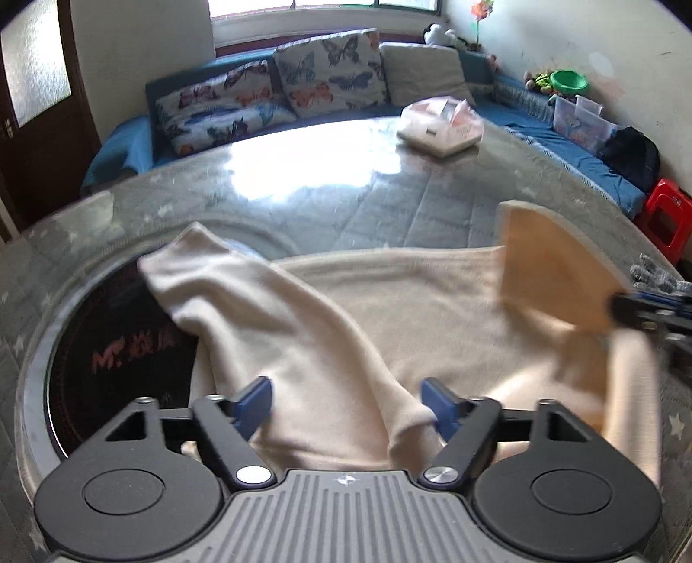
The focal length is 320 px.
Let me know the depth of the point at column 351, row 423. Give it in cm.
16.0 centimeters.
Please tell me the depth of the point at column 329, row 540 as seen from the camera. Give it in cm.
4.2 centimeters.
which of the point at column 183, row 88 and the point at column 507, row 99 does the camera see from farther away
The point at column 507, row 99.
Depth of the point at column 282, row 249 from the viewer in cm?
27.0 centimeters.
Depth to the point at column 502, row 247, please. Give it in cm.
20.6 centimeters.
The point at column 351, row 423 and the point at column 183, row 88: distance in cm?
180.4 centimeters.
